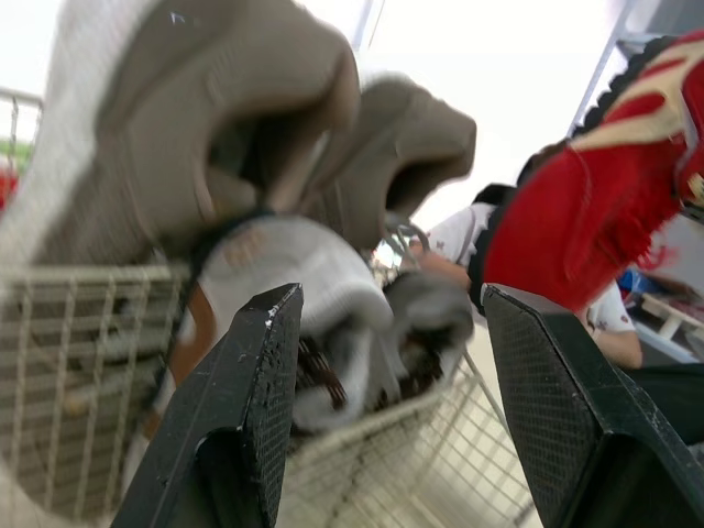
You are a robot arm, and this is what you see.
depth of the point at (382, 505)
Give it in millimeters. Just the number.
320
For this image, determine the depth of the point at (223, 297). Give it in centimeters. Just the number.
14.7
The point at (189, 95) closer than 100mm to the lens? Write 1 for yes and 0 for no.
0
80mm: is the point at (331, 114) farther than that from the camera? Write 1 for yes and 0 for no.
1
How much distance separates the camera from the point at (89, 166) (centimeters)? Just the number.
15.9
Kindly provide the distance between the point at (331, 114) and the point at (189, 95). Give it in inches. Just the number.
2.3
